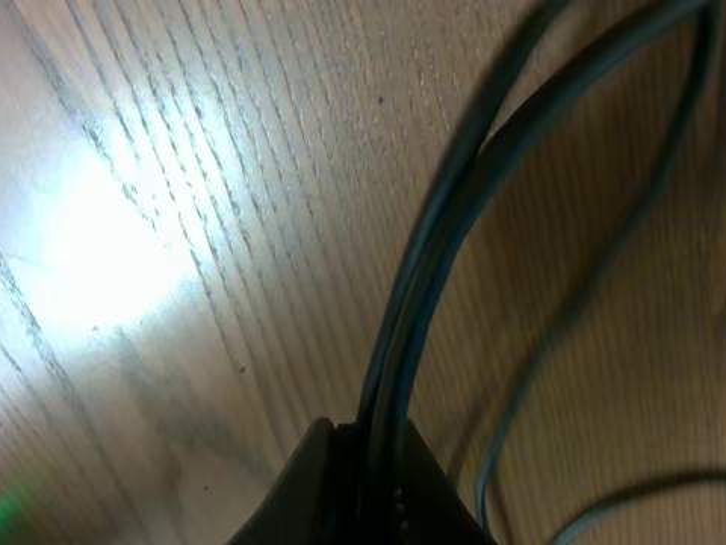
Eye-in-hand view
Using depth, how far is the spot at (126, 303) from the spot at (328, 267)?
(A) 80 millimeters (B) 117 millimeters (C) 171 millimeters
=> (A)
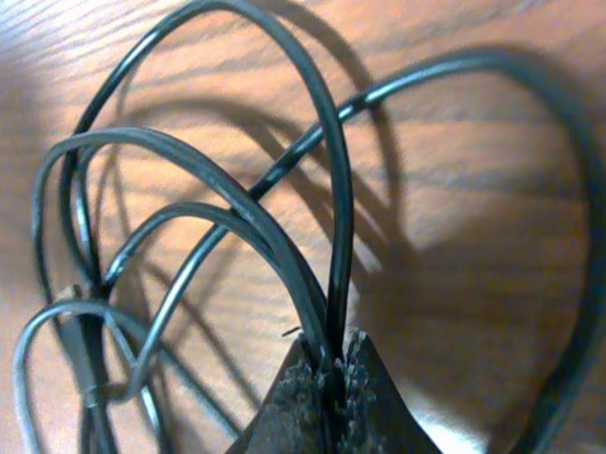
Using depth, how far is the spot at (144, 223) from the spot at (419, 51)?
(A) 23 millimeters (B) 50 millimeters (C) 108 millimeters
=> (C)
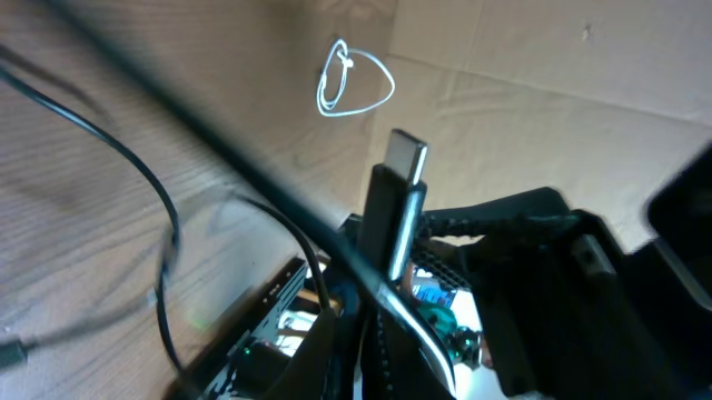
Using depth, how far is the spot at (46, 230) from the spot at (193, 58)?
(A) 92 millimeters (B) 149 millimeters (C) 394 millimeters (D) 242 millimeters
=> (B)
